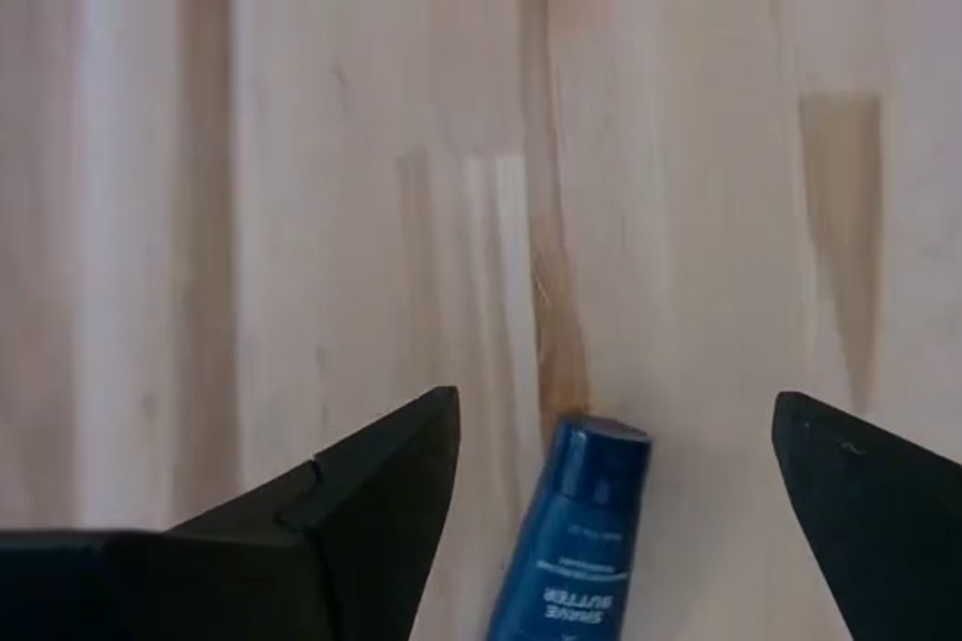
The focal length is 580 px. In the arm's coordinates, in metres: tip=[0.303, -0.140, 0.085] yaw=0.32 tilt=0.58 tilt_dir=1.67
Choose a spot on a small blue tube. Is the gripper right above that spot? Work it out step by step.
Small blue tube: at (576, 531)
Going straight down, the gripper lands at: (577, 434)
Gap right in the picture ≈ 0.000 m
Gap up in the picture ≈ -0.026 m
Picture right, in the arm's axes = (cos(yaw), sin(yaw)) = (cos(0.32), sin(0.32)) = (0.949, 0.315)
Picture up, in the arm's axes = (-sin(yaw), cos(yaw)) = (-0.315, 0.949)
Move = gap right * picture right + gap up * picture up = 0.000 * (0.949, 0.315) + (-0.026) * (-0.315, 0.949) = (0.008, -0.025) m
Target = tip + move = (0.303, -0.140) + (0.008, -0.025) = (0.311, -0.165) m
Length of the move = sqrt(0.008^2 + (-0.025)^2) = 0.026 m
Lined up (within 0.02 m)? 0.026 >= 0.02, so no
